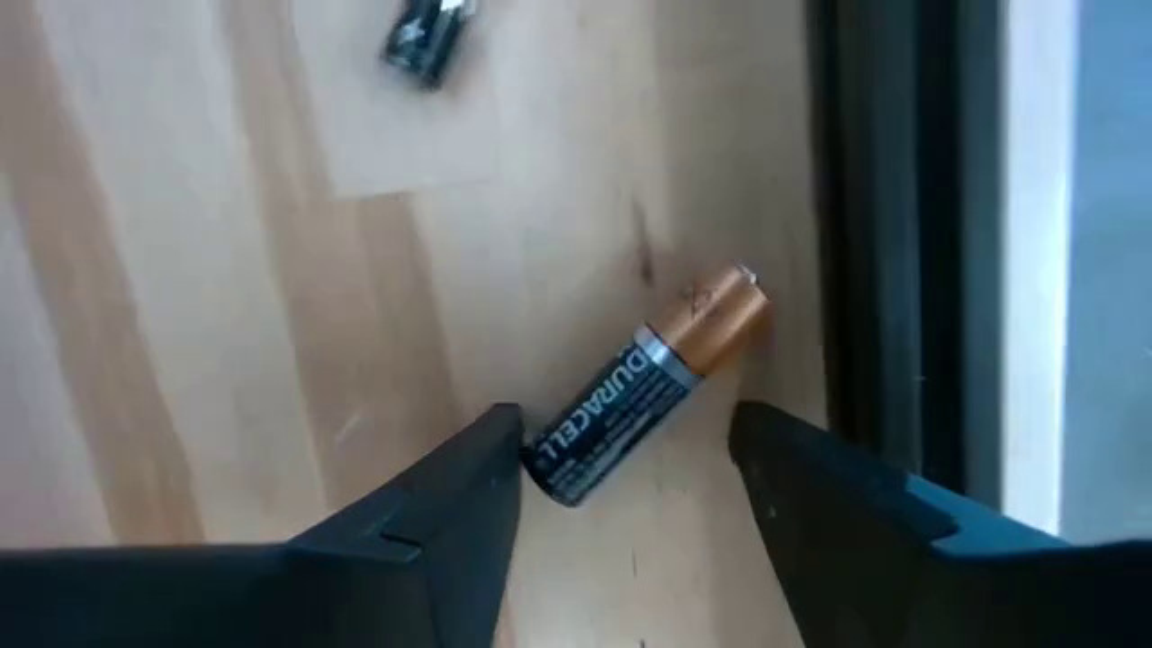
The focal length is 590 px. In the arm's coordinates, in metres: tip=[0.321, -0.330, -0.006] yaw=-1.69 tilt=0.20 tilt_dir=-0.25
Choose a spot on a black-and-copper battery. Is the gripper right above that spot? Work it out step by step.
Black-and-copper battery: at (639, 386)
Going straight down, the gripper lands at: (643, 423)
Offset right in the image: about -0.002 m
Offset up in the image: about 0.011 m
Image right, in the arm's axes = (cos(yaw), sin(yaw)) = (cos(-1.69), sin(-1.69)) = (-0.119, -0.993)
Image up, in the arm's axes = (-sin(yaw), cos(yaw)) = (0.993, -0.119)
Move = offset right * image right + offset up * image up = -0.002 * (-0.119, -0.993) + 0.011 * (0.993, -0.119) = (0.011, 0.001) m
New position = tip + move = (0.321, -0.330) + (0.011, 0.001) = (0.332, -0.329) m
Length of the move = sqrt(0.011^2 + 0.001^2) = 0.011 m
Lined up (within 0.02 m)? 0.011 < 0.02, so yes
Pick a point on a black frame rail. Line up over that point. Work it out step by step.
Black frame rail: at (882, 236)
Going straight down, the gripper lands at: (643, 423)
Offset right in the image: about 0.034 m
Offset up in the image: about 0.034 m
Image right, in the arm's axes = (cos(yaw), sin(yaw)) = (cos(-1.69), sin(-1.69)) = (-0.119, -0.993)
Image up, in the arm's axes = (-sin(yaw), cos(yaw)) = (0.993, -0.119)
Move = offset right * image right + offset up * image up = 0.034 * (-0.119, -0.993) + 0.034 * (0.993, -0.119) = (0.030, -0.038) m
New position = tip + move = (0.321, -0.330) + (0.030, -0.038) = (0.351, -0.368) m
Length of the move = sqrt(0.030^2 + (-0.038)^2) = 0.048 m
Lined up to begin with (within 0.02 m)? 0.048 >= 0.02, so no
